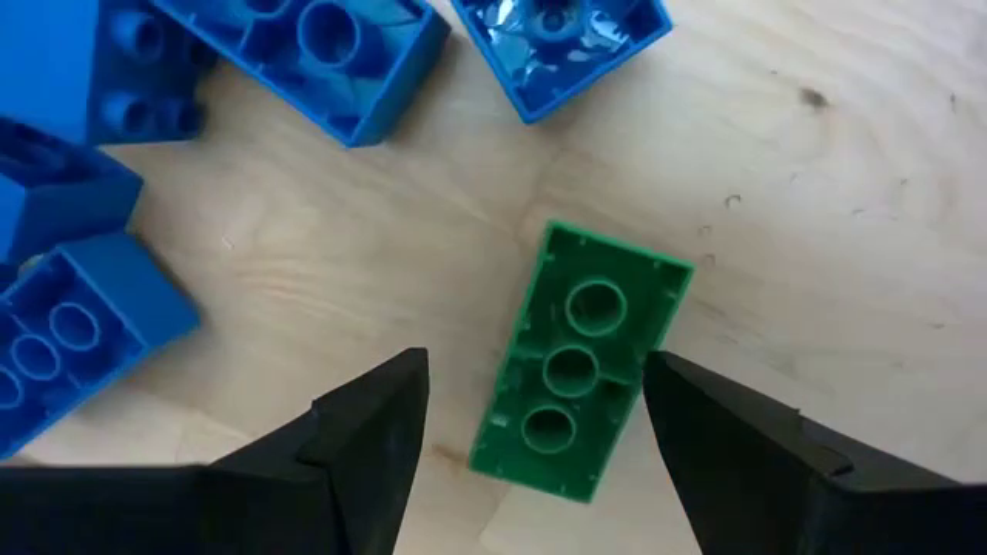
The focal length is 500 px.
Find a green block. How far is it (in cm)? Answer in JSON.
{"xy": [608, 287], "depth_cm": 10.5}
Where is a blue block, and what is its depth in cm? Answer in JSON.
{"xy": [552, 43], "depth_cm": 9.5}
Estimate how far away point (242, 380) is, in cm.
14.9
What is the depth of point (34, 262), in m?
0.131
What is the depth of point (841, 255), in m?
0.119
